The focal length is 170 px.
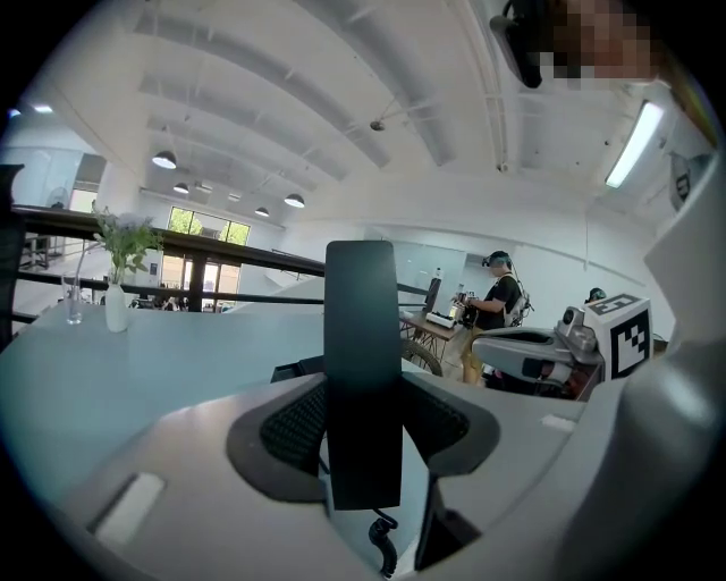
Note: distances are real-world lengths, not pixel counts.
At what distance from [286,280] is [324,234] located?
237.2 cm

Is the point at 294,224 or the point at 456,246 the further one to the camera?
the point at 294,224

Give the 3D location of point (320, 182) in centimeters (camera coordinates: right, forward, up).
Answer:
(-127.1, 463.6, 333.0)

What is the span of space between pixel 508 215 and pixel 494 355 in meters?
3.154

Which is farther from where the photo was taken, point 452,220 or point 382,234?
point 382,234

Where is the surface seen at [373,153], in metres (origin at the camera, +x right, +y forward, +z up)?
(0.255, 3.175, 3.029)

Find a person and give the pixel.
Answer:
(496, 297)

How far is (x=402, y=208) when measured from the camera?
129.49 inches

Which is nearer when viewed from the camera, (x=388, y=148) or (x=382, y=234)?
(x=388, y=148)

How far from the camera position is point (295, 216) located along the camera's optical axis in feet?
18.963

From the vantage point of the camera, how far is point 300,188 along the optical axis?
4.929 meters

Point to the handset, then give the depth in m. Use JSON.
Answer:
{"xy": [363, 375], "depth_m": 0.091}

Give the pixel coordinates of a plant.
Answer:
[117,297]

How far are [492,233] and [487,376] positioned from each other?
2.176m

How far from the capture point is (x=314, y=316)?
2.950 feet

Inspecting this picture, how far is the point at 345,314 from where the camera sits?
0.320 ft

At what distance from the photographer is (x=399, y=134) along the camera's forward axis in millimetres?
2413

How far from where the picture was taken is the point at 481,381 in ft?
6.791

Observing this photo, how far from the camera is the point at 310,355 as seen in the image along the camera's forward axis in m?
0.504

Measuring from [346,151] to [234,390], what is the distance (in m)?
4.558
